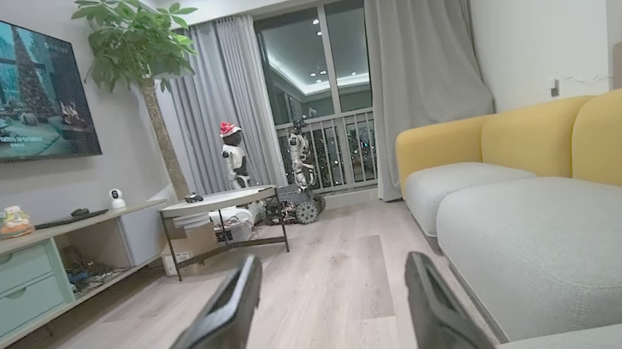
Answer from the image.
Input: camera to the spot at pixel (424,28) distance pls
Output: About 3.65m.
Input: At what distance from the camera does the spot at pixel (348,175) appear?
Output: About 4.14m.
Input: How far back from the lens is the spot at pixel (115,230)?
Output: About 2.17m.
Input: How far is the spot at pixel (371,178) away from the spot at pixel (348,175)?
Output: About 0.27m.
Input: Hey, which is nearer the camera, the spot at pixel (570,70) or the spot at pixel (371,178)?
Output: The spot at pixel (570,70).
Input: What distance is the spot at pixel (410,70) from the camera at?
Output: About 3.67m.
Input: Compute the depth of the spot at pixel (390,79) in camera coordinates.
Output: About 3.70m.
